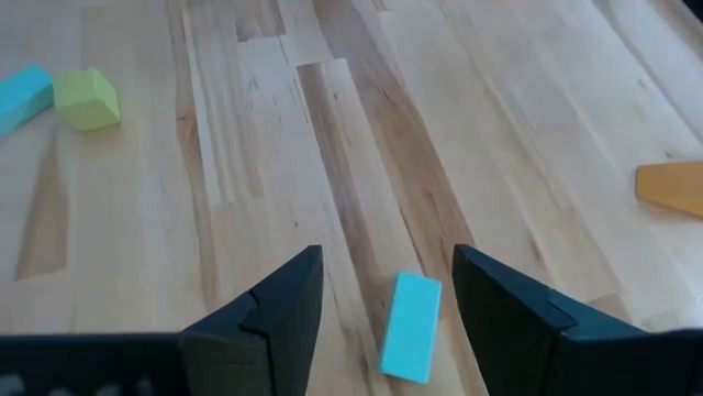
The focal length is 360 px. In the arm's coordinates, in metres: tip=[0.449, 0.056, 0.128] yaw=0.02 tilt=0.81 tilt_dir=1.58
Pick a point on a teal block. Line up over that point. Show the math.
Teal block: at (410, 328)
Where the gripper would land: (371, 318)
Gap right in the picture ~ 0.023 m
Gap up in the picture ~ -0.007 m
Picture right, in the arm's axes = (cos(yaw), sin(yaw)) = (cos(0.02), sin(0.02)) = (1.000, 0.020)
Picture up, in the arm's axes = (-sin(yaw), cos(yaw)) = (-0.020, 1.000)
Move = gap right * picture right + gap up * picture up = 0.023 * (1.000, 0.020) + (-0.007) * (-0.020, 1.000) = (0.023, -0.007) m
New position = tip + move = (0.449, 0.056) + (0.023, -0.007) = (0.472, 0.049) m
Length of the move = sqrt(0.023**2 + (-0.007)**2) = 0.024 m
Lined up already (within 0.02 m)? 0.024 >= 0.02, so no
